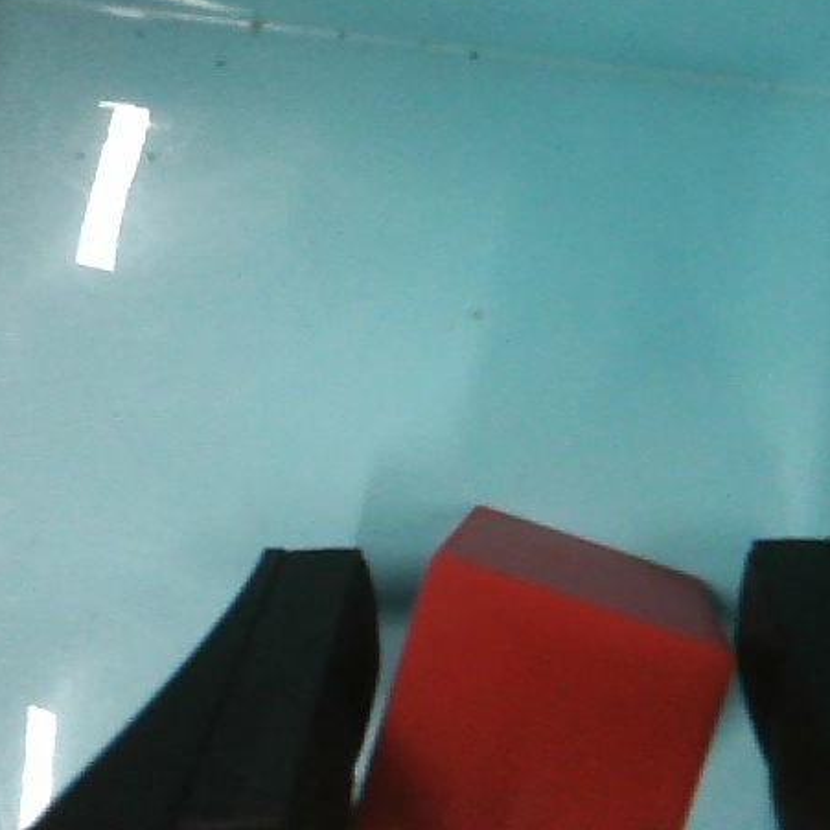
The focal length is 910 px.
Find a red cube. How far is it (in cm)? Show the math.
Location: (564, 674)
Edge pixels: (402, 662), (706, 750)
Size in pixels = sqrt((706 - 402)**2 + (750 - 662)**2) = 316 px
Actual size ~ 3.6 cm
Distance from the camera = focal length * actual size / size in pixels = 910 * 3.6 / 316 = 10.4 cm
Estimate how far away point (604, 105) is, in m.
0.143
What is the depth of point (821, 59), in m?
0.130
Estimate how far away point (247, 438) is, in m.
0.145
